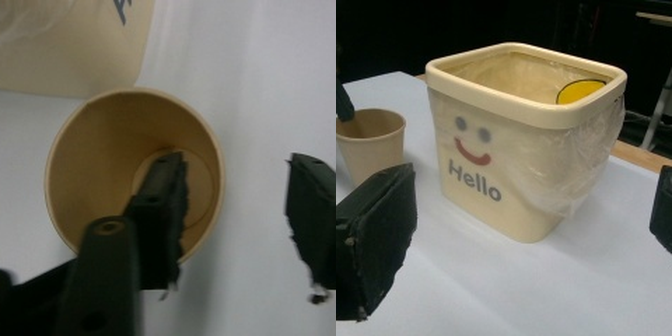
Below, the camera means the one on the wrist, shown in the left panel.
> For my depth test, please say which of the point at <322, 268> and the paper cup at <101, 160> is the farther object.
The paper cup at <101, 160> lies farther out.
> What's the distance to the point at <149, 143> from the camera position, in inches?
About 7.3 in.
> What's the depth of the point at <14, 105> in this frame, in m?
I'd estimate 0.232 m.
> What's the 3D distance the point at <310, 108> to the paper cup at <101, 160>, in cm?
Approximately 13.1 cm.
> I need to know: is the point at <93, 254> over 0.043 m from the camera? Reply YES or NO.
YES
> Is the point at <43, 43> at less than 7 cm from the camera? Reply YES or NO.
NO
